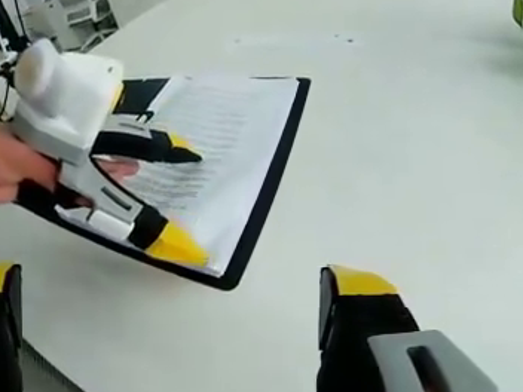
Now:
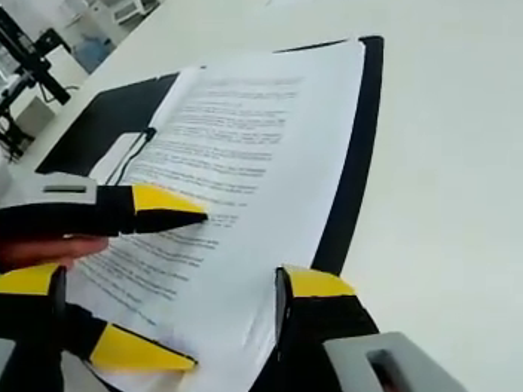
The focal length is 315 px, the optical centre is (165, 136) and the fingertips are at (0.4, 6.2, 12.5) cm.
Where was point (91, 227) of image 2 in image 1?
[143, 154]
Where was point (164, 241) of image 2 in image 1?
[172, 171]
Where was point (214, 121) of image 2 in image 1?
[197, 112]
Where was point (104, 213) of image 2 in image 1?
[153, 145]
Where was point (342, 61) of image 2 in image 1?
[282, 91]
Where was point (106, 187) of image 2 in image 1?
[153, 131]
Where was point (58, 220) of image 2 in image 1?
[122, 144]
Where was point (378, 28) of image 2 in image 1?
[309, 74]
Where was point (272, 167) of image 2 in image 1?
[237, 142]
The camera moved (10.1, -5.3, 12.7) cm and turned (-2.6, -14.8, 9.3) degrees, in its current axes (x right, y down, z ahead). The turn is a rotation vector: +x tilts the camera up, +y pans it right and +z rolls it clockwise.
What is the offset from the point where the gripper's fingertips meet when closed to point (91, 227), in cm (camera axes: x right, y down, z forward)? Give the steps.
In image 1: (143, 154)
Lens distortion: small
With the camera's turn undone = (143, 154) rotated by (2.6, 14.8, -9.3) degrees = (227, 137)
Disparity in x = 227 − 91 = 136 px
Pixels from centre = 227 − 165 = 62 px
Depth = (focal length × move right − pixels from centre × move ahead) ÷ disparity = (315 × 10.1 − 62 × 12.7) ÷ 136 = (3181.5 − 787.4) ÷ 136 = 2394.1 ÷ 136 = 17.6 cm
Right of the camera ≈ -4.3 cm
Down from the camera ≈ 5.4 cm
Offset = (right, down, depth) − fingertips = (-4.3, 5.4, 17.6) − (0.4, 6.2, 12.5) = (-4.7, -0.8, 5.1) cm
Between the fingers? no
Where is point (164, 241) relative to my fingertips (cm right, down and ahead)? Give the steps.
In image 1: (172, 171)
Lens distortion: small
With the camera's turn undone = (172, 171) rotated by (2.6, 14.8, -9.3) degrees = (260, 149)
Disparity in x = 260 − 164 = 96 px
Pixels from centre = 260 − 165 = 95 px
Depth = (focal length × move right − pixels from centre × move ahead) ÷ disparity = (315 × 10.1 − 95 × 12.7) ÷ 96 = (3181.5 − 1206.5) ÷ 96 = 1975 ÷ 96 = 20.6 cm
Right of the camera ≈ -0.1 cm
Down from the camera ≈ 7.1 cm
Offset = (right, down, depth) − fingertips = (-0.1, 7.1, 20.6) − (0.4, 6.2, 12.5) = (-0.5, 0.9, 8.1) cm
Between the fingers? no
